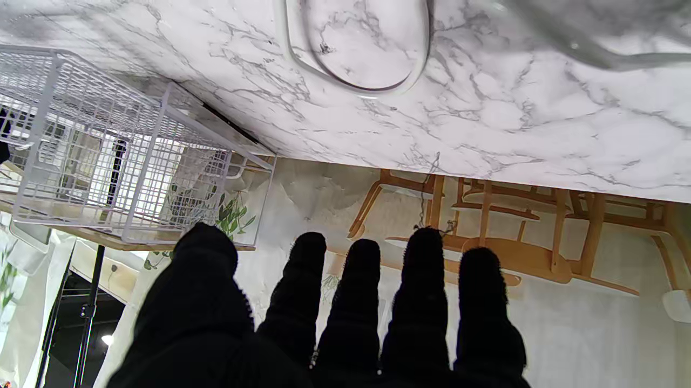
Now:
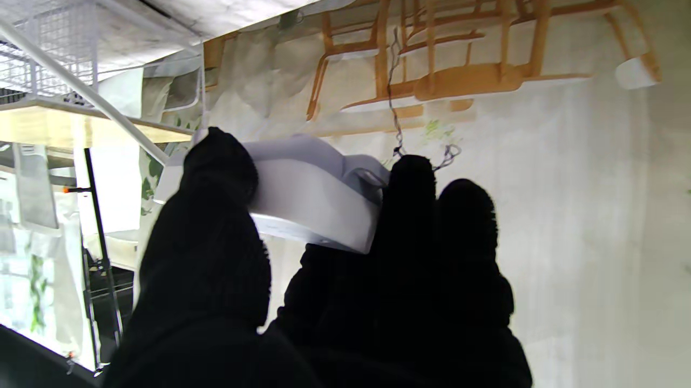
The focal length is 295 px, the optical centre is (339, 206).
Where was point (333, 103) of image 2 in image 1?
[379, 230]
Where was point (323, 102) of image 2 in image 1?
[369, 225]
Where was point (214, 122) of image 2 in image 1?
[251, 203]
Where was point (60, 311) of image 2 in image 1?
[15, 332]
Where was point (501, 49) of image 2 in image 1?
[554, 237]
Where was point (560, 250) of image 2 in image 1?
out of view
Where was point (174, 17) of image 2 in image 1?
[262, 142]
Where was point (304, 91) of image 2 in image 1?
[352, 209]
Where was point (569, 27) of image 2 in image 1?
[621, 238]
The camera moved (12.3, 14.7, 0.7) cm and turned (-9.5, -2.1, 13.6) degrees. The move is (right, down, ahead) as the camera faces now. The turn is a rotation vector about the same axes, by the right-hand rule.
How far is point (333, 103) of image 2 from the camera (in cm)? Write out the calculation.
In image 1: (379, 230)
Lens distortion: small
Corrected for the turn = (379, 230) rotated by (9.5, 2.1, -13.6) degrees = (389, 170)
Disparity in y = 170 - 103 = 67 px
Pixels from centre = 170 - 206 = -36 px
Depth = (focal length * move down - pixels from centre * move ahead) / disparity = (295 * 14.7 - (-36) * 0.7) / 67 = (4336.5 - (-25.2)) / 67 = 4361.7 / 67 = 65.1 cm
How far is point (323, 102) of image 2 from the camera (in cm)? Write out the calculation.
In image 1: (369, 225)
Lens distortion: small
Corrected for the turn = (369, 225) rotated by (9.5, 2.1, -13.6) degrees = (378, 167)
Disparity in y = 167 - 102 = 65 px
Pixels from centre = 167 - 206 = -39 px
Depth = (focal length * move down - pixels from centre * move ahead) / disparity = (295 * 14.7 - (-39) * 0.7) / 65 = (4336.5 - (-27.3)) / 65 = 4363.8 / 65 = 67.1 cm
